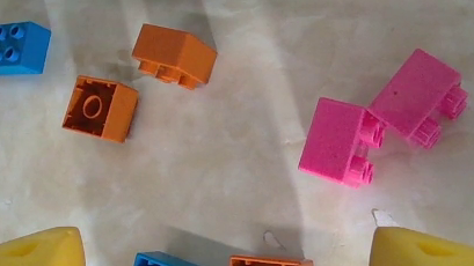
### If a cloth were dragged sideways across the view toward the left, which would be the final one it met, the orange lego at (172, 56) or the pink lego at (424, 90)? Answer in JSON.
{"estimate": "the orange lego"}

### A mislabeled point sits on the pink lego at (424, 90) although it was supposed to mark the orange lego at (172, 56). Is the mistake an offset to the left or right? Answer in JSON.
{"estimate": "right"}

